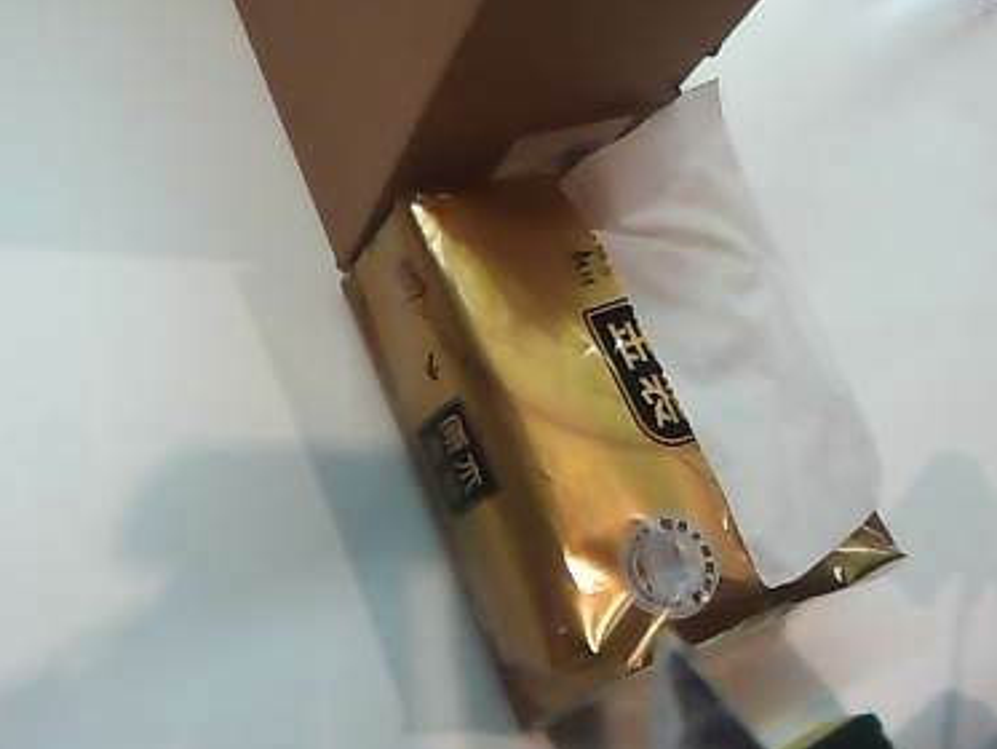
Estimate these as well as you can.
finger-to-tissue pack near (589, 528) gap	0.212 metres
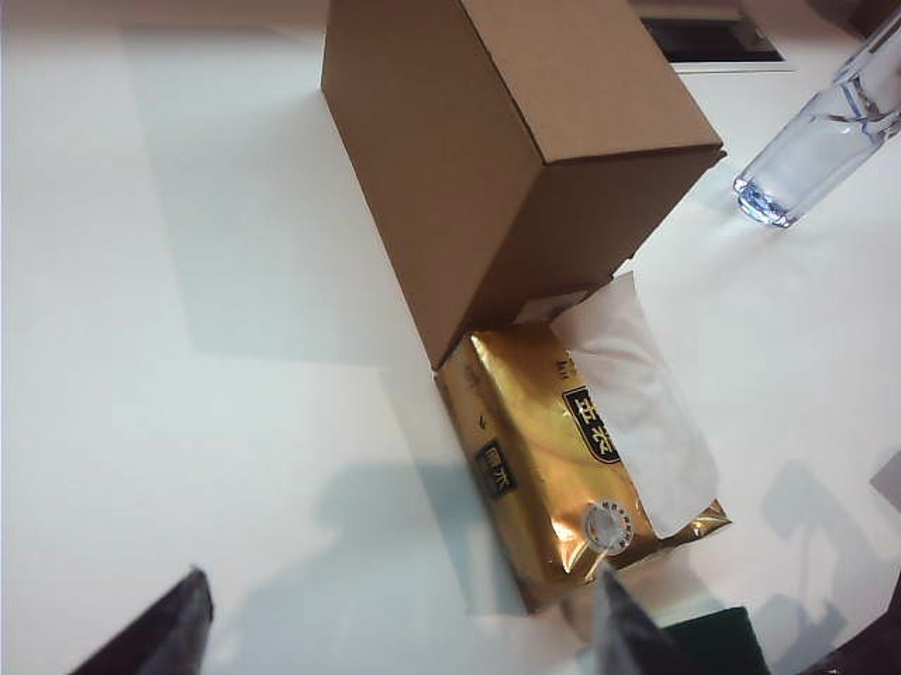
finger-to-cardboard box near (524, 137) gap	0.187 metres
